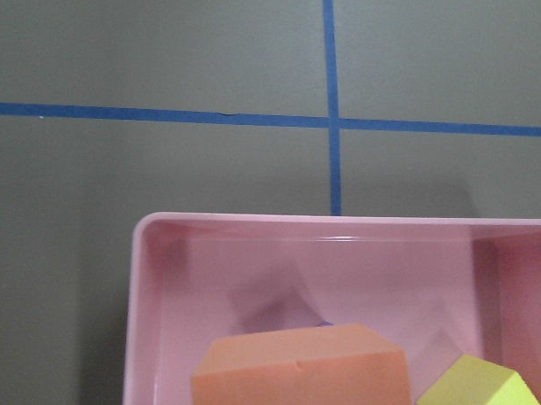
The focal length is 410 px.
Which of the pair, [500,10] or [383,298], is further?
[500,10]

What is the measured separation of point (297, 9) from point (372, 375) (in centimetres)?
32.8

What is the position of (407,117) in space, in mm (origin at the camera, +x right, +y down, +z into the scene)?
(130, -81, 390)

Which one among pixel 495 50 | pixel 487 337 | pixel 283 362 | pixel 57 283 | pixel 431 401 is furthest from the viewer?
pixel 495 50

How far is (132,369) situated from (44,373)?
0.407 feet

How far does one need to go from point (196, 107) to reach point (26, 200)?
6.05 inches

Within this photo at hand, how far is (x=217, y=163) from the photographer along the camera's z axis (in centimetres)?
35.2

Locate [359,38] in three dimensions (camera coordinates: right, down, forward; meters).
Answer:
(0.085, -0.156, 0.391)

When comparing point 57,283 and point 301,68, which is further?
point 301,68

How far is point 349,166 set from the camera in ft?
1.224

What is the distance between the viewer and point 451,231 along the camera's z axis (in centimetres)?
31.8

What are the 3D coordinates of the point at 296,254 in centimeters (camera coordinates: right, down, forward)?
(2.2, 4.5, 35.2)

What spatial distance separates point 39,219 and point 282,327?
0.693 ft

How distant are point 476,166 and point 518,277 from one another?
0.110 meters

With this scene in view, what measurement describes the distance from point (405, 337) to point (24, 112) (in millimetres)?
368

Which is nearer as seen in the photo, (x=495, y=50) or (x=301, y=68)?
(x=301, y=68)

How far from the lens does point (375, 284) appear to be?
36.0cm

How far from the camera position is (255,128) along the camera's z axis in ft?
1.186

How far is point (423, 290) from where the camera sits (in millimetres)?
367

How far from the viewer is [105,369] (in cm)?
31.6

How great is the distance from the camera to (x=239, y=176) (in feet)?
1.160

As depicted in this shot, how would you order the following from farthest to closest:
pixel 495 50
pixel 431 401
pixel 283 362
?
pixel 495 50 > pixel 431 401 > pixel 283 362

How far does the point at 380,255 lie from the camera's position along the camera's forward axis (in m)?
0.365
